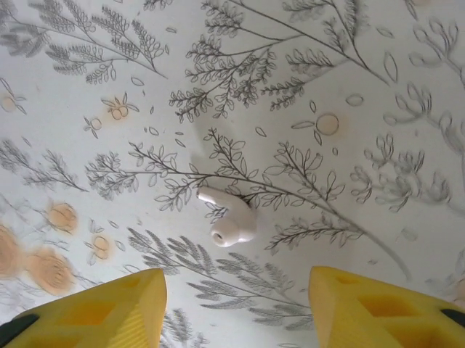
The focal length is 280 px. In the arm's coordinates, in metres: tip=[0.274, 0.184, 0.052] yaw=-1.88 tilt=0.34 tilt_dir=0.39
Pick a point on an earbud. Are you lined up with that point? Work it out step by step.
Earbud: pixel (236, 228)
Going straight down, the gripper lands at: (256, 234)
Gap right in the picture ≈ -0.008 m
Gap up in the picture ≈ 0.005 m
Picture right, in the arm's axes = (cos(yaw), sin(yaw)) = (cos(-1.88), sin(-1.88)) = (-0.304, -0.953)
Picture up, in the arm's axes = (-sin(yaw), cos(yaw)) = (0.953, -0.304)
Move = gap right × picture right + gap up × picture up = -0.008 × (-0.304, -0.953) + 0.005 × (0.953, -0.304) = (0.007, 0.006) m
Target = tip + move = (0.274, 0.184) + (0.007, 0.006) = (0.281, 0.190) m
Length of the move = √(0.007² + 0.006²) = 0.009 m
Lined up (within 0.02 m)? 0.009 < 0.02, so yes
